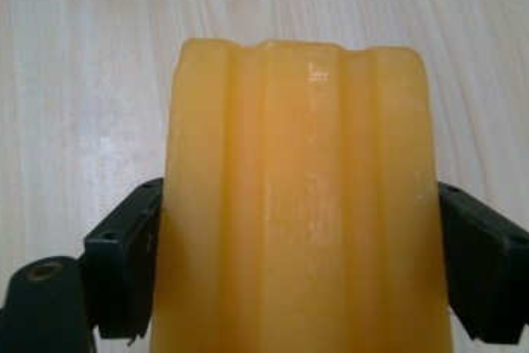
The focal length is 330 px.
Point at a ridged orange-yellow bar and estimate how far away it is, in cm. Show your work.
Location: (300, 252)
Opposite edges: (164, 196), (437, 196)
Size in the image = 437 − 164 = 273 px
True size ≈ 6.5 cm
Depth = focal length × true size ÷ size in the image = 330 × 6.5 ÷ 273 = 7.9 cm
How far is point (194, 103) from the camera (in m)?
0.08
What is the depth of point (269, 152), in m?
0.08
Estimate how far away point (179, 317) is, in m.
0.07
